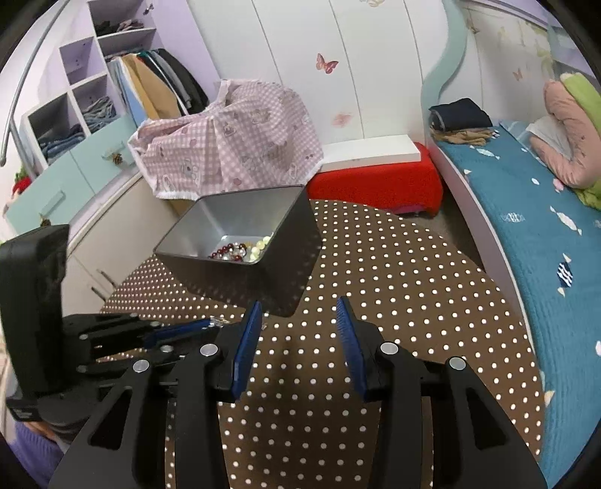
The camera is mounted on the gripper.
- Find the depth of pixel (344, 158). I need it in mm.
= 1104
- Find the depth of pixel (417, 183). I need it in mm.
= 1020
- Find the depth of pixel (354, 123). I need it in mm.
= 1198
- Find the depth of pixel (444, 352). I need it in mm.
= 125
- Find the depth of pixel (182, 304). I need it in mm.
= 239
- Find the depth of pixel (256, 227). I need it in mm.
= 266
